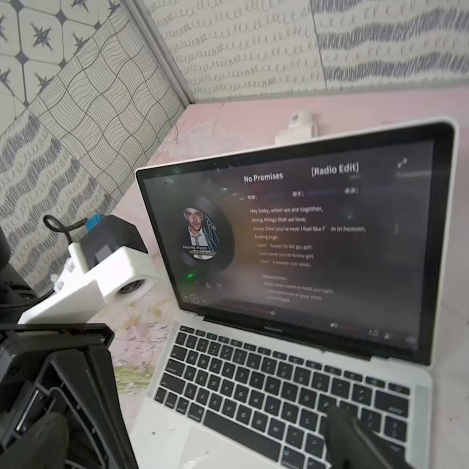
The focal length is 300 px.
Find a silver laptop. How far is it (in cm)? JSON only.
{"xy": [300, 233], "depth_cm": 27.9}
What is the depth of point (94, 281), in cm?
18.0
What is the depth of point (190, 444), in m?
0.351
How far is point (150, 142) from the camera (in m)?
0.807
